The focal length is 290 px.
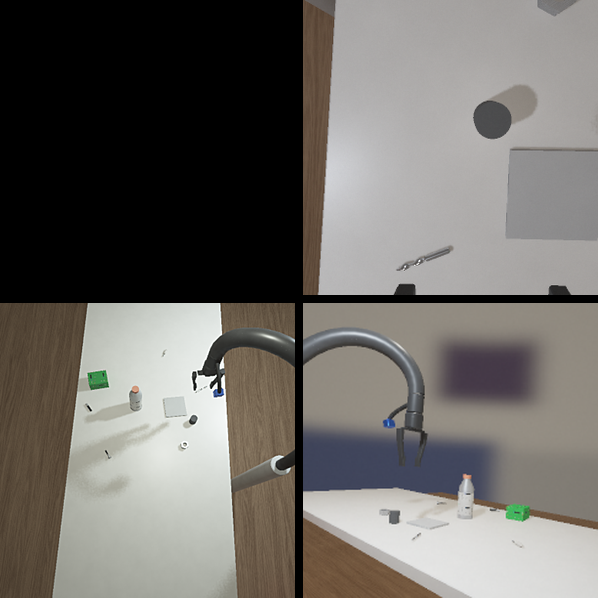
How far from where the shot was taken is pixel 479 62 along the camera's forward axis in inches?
11.57

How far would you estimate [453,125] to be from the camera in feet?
1.01

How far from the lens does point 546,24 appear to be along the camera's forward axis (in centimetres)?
28.5

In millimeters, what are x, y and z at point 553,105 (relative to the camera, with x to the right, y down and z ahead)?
(104, -43, 298)

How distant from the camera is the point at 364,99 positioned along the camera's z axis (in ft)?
1.00

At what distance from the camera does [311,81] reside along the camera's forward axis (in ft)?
3.24

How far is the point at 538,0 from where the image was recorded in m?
0.28

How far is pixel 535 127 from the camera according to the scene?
0.30 meters

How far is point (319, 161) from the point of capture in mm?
1037

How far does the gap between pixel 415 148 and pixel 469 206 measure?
8.6 cm

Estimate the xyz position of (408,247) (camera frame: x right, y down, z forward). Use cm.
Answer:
(-4.9, 11.5, 33.5)

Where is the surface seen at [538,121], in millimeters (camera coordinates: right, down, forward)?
(91, -26, 302)

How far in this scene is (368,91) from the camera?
304 mm
